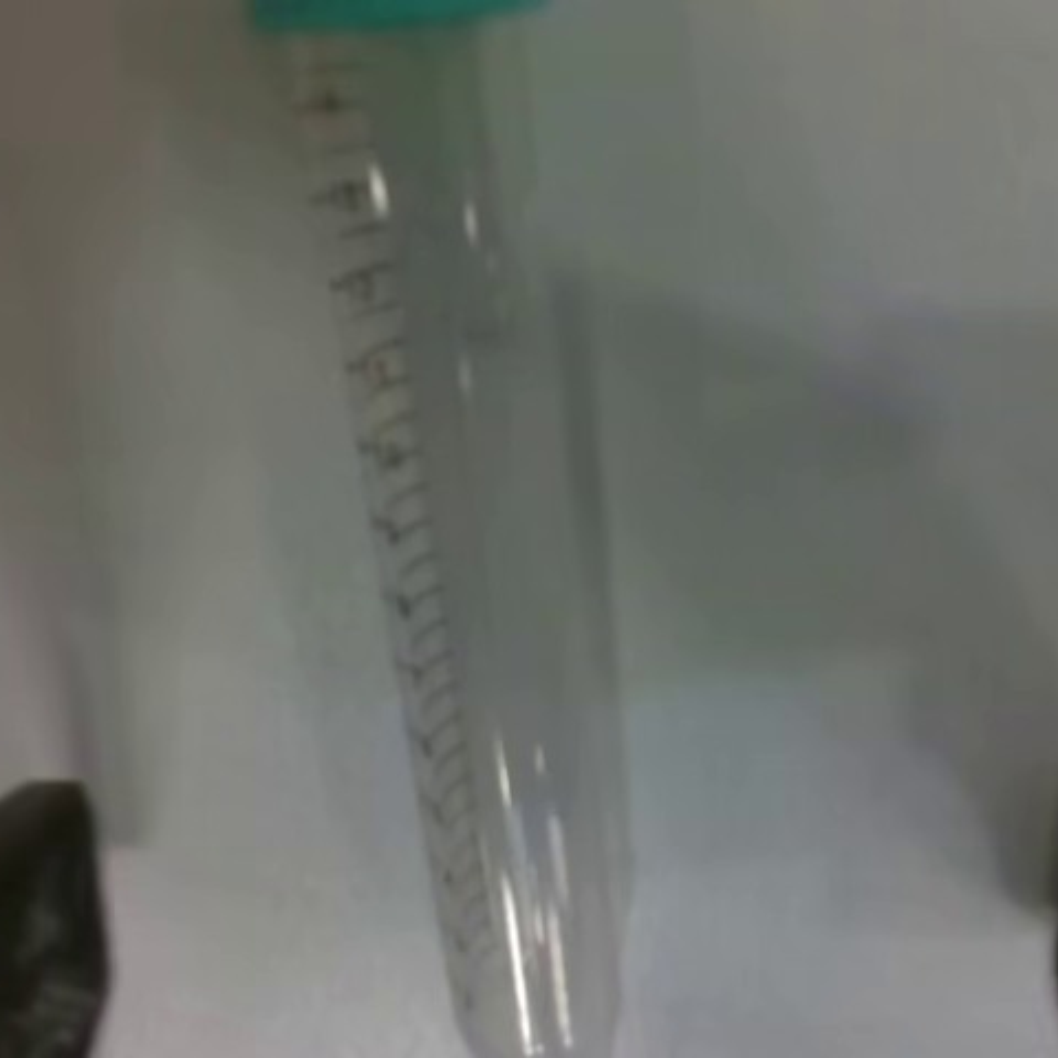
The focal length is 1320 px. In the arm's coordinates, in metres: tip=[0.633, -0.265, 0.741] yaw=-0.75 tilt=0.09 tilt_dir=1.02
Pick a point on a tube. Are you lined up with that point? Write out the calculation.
Tube: at (474, 620)
Going straight down, the gripper lands at: (582, 841)
Offset right in the picture ≈ -0.010 m
Offset up in the picture ≈ 0.022 m
Picture right, in the arm's axes = (cos(yaw), sin(yaw)) = (cos(-0.75), sin(-0.75)) = (0.732, -0.682)
Picture up, in the arm's axes = (-sin(yaw), cos(yaw)) = (0.682, 0.732)
Move = offset right · picture right + offset up · picture up = -0.010 · (0.732, -0.682) + 0.022 · (0.682, 0.732) = (0.008, 0.023) m
Target = tip + move = (0.633, -0.265) + (0.008, 0.023) = (0.641, -0.242) m
Distance to move = √(0.008² + 0.023²) = 0.024 m
Lined up (within 0.02 m)? 0.024 ≥ 0.02, so no
